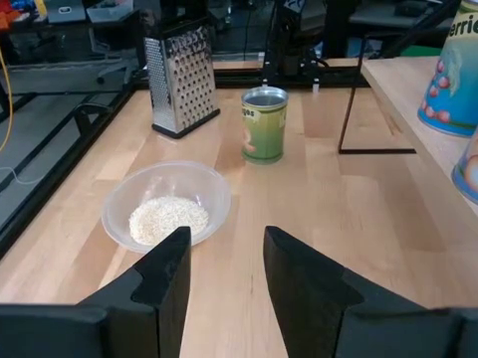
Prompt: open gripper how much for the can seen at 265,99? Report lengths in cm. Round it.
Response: 6

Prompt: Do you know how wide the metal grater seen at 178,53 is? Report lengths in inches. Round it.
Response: 5

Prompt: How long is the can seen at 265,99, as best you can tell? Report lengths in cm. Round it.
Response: 12

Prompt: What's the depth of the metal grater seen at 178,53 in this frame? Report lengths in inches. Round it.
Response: 21

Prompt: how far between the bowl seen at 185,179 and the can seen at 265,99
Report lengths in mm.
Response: 171

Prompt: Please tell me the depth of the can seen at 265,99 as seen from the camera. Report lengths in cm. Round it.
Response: 48

